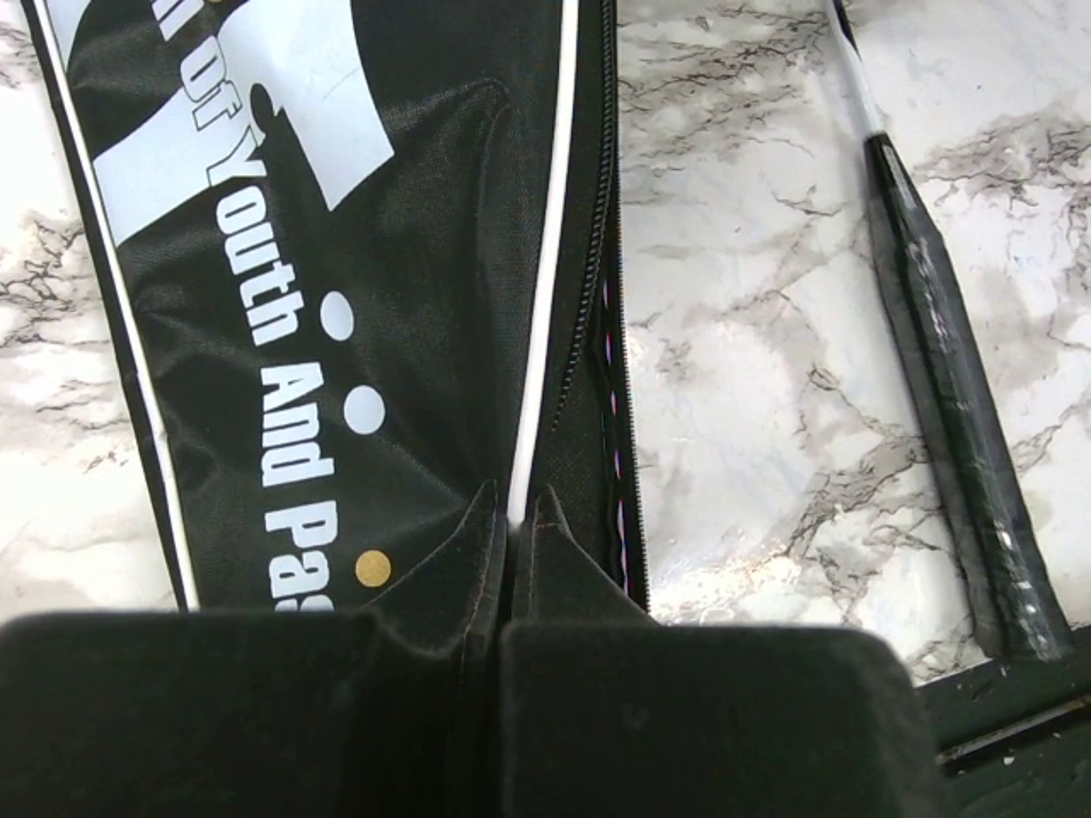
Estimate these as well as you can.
[request] Tell me the distance from the camera to the handle near (946, 377). (Unit: inches) No need to be exact. Just the number.
[reply] 10
[request] Whats the length of the handle near (946, 377)
(Unit: inches) No need to be exact. Just the number.
[reply] 8
[request] How far would I have to move to get from the handle near (946, 377) to the cover near (343, 307) in a straight line, in inches? No need to be exact. Just the number.
[reply] 9
